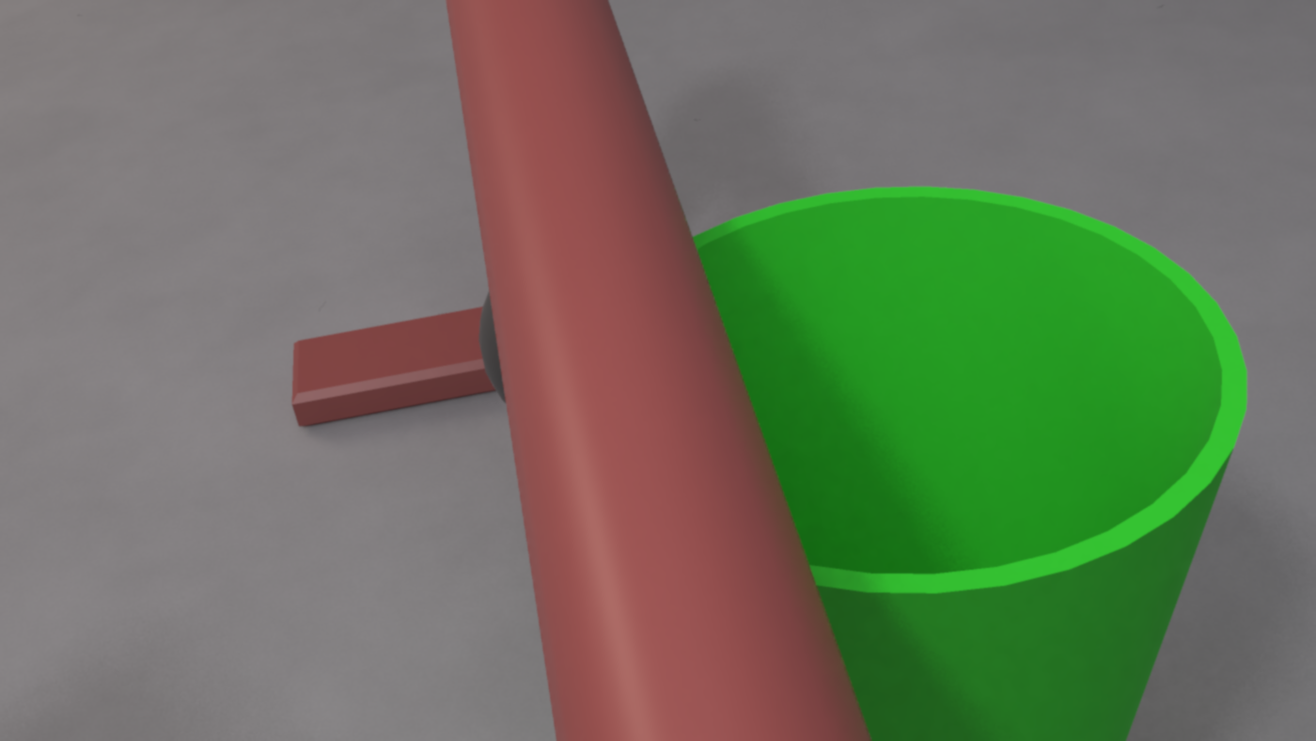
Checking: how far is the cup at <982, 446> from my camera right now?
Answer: 0.258 m
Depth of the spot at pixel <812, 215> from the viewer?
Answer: 0.242 m
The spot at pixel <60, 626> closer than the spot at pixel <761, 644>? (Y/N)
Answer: N
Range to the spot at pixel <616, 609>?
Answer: 0.136 m
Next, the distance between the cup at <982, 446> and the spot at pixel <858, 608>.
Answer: 0.086 m
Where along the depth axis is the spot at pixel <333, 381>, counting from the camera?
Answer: 0.443 m
